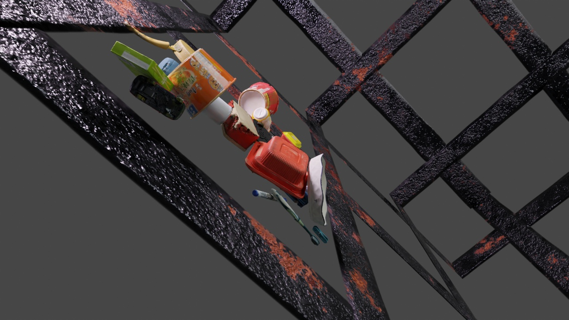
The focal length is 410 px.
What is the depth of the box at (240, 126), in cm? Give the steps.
Edges: (228, 104), (259, 135)
Physical size across the view ≈ 12.7 cm
Size in the image = √((259 − 228)² + (135 − 104)²) = 44 px
Distance = focal length × physical size / size in the image = 410 × 12.7 / 44 = 118.3 cm
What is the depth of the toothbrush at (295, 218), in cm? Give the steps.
Edges: (270, 189), (319, 244)
Physical size across the view ≈ 18.1 cm
Size in the image = √((319 − 270)² + (244 − 189)²) = 74 px
Distance = focal length × physical size / size in the image = 410 × 18.1 / 74 = 100.3 cm
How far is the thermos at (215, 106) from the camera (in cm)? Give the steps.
Edges: (161, 61), (227, 118)
Physical size across the view ≈ 23.3 cm
Size in the image = √((227 − 161)² + (118 − 61)²) = 87 px
Distance = focal length × physical size / size in the image = 410 × 23.3 / 87 = 109.8 cm
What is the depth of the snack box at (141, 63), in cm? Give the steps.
Edges: (110, 50), (173, 84)
Physical size across the view ≈ 15.1 cm
Size in the image = √((173 − 110)² + (84 − 50)²) = 72 px
Distance = focal length × physical size / size in the image = 410 × 15.1 / 72 = 86.0 cm
